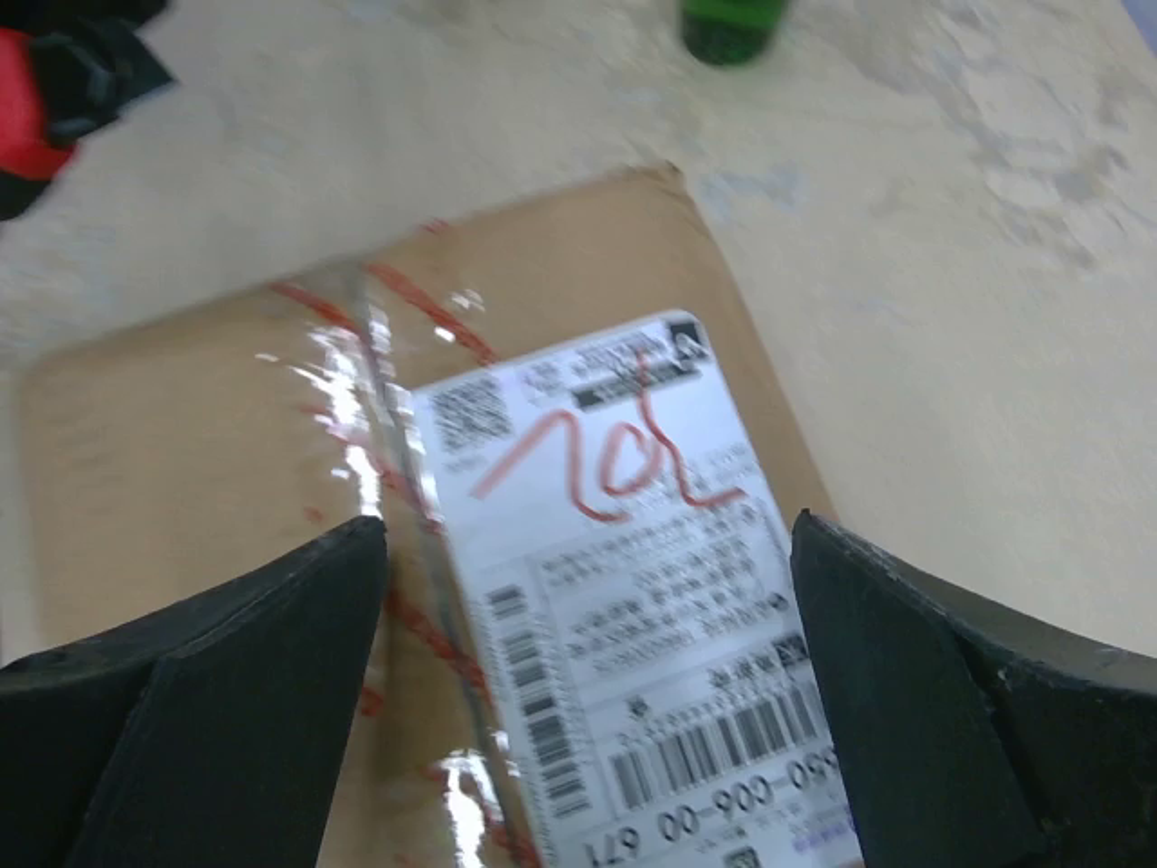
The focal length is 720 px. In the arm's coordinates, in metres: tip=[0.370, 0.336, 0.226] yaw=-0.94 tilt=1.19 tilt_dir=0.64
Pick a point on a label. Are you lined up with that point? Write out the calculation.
Label: pixel (597, 487)
Spot straight below the gripper: (587, 543)
Gap right in the picture ≈ 0.002 m
Gap up in the picture ≈ 0.013 m
Picture right, in the arm's axes = (cos(yaw), sin(yaw)) = (cos(-0.94), sin(-0.94)) = (0.590, -0.808)
Picture up, in the arm's axes = (-sin(yaw), cos(yaw)) = (0.808, 0.590)
Move = gap right × picture right + gap up × picture up = 0.002 × (0.590, -0.808) + 0.013 × (0.808, 0.590) = (0.012, 0.006) m
New position = tip + move = (0.370, 0.336) + (0.012, 0.006) = (0.382, 0.342) m
Length of the move = √(0.012² + 0.006²) = 0.013 m
Lined up (within 0.02 m)? 0.013 < 0.02, so yes
